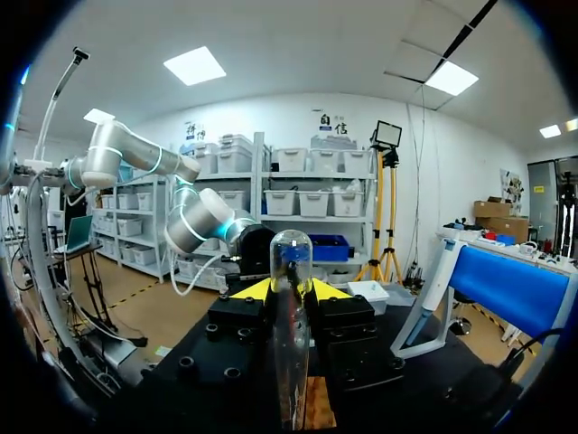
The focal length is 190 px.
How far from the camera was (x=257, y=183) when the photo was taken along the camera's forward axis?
6.015 ft

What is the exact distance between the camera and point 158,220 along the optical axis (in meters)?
2.260

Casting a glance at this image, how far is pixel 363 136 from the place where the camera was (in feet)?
7.328

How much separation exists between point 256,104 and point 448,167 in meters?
3.008

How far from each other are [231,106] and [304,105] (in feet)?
3.497

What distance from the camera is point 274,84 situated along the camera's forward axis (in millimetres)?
2111

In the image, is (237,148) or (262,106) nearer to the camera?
(237,148)

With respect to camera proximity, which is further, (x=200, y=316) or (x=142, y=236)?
(x=142, y=236)

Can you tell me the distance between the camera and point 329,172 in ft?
5.780

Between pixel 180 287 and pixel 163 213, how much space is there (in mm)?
1095

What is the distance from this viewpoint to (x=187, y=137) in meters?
2.471

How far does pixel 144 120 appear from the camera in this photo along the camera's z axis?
2.528m

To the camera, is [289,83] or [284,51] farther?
[289,83]

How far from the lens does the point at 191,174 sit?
0.677m

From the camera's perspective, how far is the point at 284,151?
5.826 ft

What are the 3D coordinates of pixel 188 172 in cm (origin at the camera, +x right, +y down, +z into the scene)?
(-41.0, -15.1, 65.8)

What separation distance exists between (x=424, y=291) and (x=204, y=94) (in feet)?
9.972

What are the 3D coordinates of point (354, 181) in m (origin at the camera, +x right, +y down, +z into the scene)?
(0.537, -0.257, 1.589)

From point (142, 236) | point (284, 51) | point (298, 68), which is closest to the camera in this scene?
point (284, 51)

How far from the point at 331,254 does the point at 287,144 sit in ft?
4.787

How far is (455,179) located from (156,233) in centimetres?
430.3

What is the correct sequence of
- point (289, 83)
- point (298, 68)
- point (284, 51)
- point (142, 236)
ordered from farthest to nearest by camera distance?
point (142, 236) → point (289, 83) → point (298, 68) → point (284, 51)

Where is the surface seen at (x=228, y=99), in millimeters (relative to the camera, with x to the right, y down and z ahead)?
(-972, -1662, 2398)
